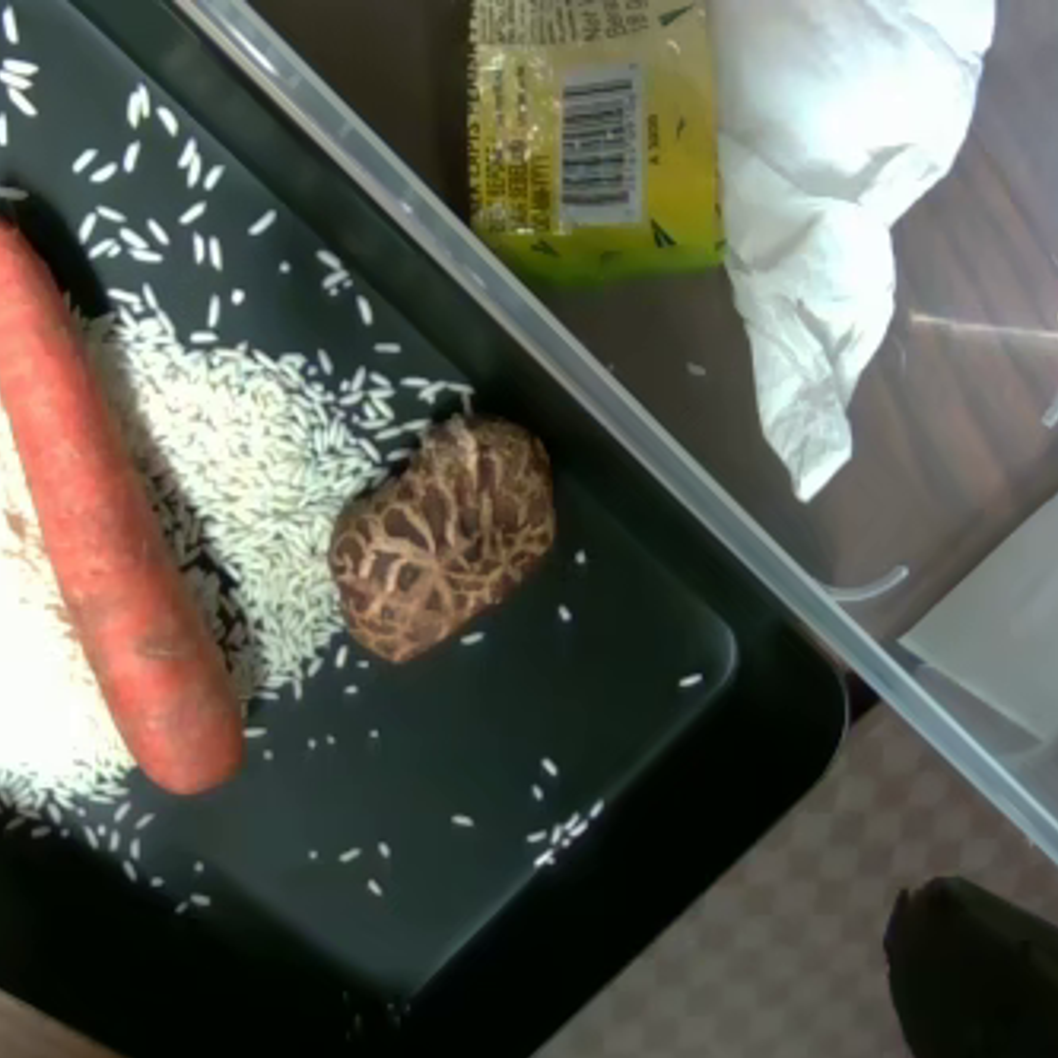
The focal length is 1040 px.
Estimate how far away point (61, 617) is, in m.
0.251
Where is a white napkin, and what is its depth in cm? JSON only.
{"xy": [849, 74], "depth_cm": 21.8}
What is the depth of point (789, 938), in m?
0.334
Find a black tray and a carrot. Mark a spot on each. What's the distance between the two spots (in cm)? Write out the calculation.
Black tray: pixel (341, 1005), depth ≈ 30.9 cm
Carrot: pixel (150, 649), depth ≈ 22.9 cm
Gap across the image ≈ 11.9 cm
Depth gap = 30.9 - 22.9 = 8.0 cm
Straight-line distance = √(gap across the image² + depth gap²) = √(11.9² + 8.0²) = 14.3 cm
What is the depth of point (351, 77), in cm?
22.2
